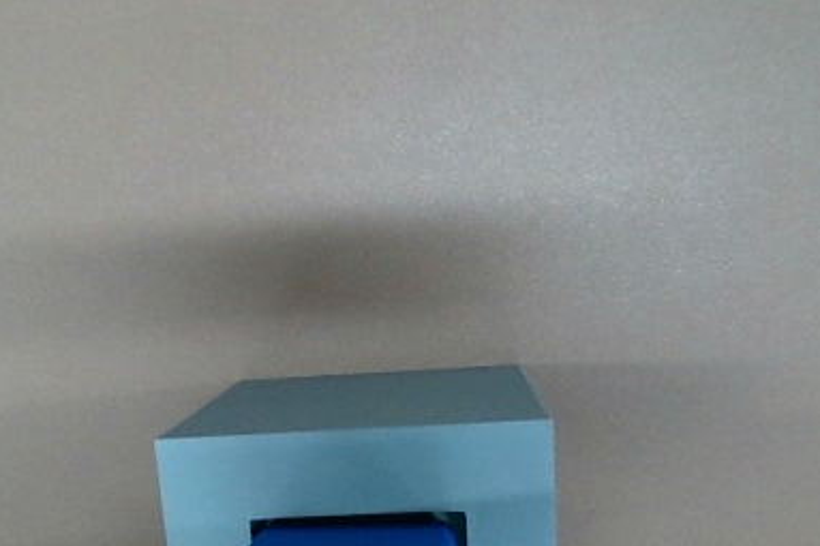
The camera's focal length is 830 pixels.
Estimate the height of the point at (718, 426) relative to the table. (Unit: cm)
0.0
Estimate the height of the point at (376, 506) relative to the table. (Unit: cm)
7.9
